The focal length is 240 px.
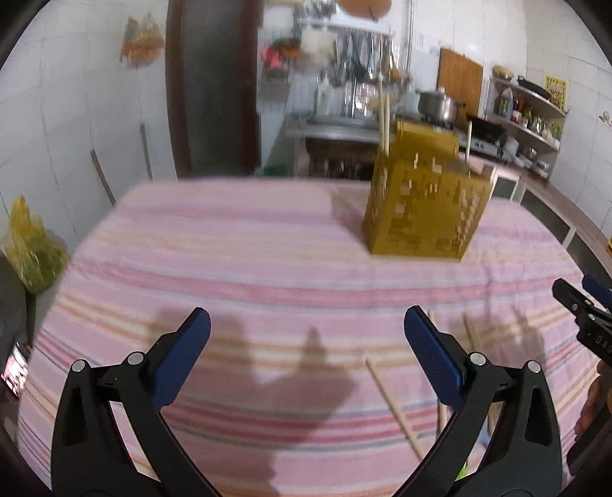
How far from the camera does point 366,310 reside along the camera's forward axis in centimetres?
23.1

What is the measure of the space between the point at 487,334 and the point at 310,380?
208 mm

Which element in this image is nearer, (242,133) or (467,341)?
(467,341)

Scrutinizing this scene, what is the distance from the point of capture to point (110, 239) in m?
0.275

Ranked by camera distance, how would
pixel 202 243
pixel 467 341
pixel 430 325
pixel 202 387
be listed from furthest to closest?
pixel 202 243, pixel 467 341, pixel 202 387, pixel 430 325

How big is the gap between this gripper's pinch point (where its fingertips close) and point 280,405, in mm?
96

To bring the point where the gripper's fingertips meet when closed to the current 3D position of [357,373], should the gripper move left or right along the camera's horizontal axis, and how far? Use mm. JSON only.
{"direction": "right", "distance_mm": 45}

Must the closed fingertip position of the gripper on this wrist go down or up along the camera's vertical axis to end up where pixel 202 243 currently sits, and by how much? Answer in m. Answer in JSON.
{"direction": "up", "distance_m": 0.035}

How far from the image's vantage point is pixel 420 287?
257mm

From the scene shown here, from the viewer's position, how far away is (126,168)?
116.4cm

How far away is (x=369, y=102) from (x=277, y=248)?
4.556 feet

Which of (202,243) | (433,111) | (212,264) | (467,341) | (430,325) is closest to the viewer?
(430,325)

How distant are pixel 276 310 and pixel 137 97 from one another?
1.803 m

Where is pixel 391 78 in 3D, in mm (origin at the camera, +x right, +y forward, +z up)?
(533, 1144, 1033)

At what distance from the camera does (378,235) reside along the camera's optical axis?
28.4 centimetres

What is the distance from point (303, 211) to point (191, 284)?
20.2 centimetres

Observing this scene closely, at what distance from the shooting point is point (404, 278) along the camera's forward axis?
0.881 feet

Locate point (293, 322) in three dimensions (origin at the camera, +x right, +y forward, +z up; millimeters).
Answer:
(-12, 217, -76)

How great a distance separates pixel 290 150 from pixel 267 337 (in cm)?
147.5

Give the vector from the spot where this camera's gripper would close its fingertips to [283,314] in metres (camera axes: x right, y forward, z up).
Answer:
(-0.022, 0.093, -0.034)

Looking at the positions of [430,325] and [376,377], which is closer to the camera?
[430,325]

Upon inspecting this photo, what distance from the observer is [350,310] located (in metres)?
0.232

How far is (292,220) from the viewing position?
347 millimetres

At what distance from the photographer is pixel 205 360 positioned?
17.5 cm

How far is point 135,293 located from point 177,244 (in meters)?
0.094

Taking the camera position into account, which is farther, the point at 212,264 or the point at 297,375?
the point at 212,264

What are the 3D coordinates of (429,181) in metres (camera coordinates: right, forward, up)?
(0.139, 0.234, 0.070)
